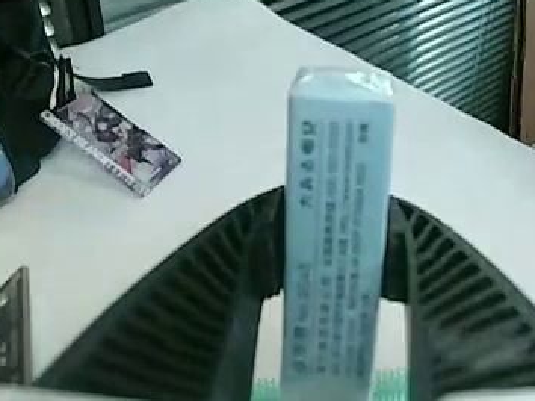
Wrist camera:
Next: overall length of the small card. Round it. Tell me briefly. -> Somewhere around 4 inches.
The small card at (109, 132) is how far from the eraser at (337, 250)? Round it. Answer in a sentence. -> My estimate is 19 inches.
How far away from the viewer does the eraser sit? Round it. Tell me briefly. -> About 5 inches from the camera.
